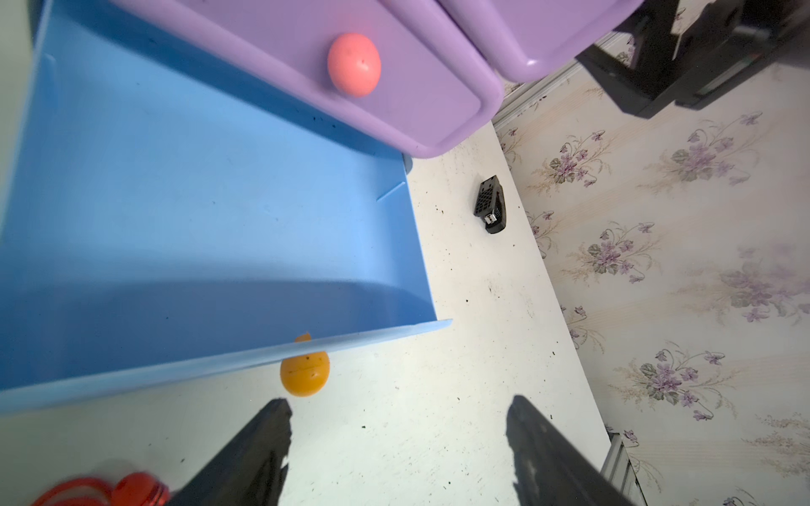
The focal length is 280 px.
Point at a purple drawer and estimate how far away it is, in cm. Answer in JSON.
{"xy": [437, 95], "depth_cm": 16.3}
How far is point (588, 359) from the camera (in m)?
0.613
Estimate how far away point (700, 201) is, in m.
0.517
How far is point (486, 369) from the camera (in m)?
0.322
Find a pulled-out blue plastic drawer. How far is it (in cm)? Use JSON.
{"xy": [203, 232], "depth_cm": 15.1}
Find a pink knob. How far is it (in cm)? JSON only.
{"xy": [352, 60], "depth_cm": 12.0}
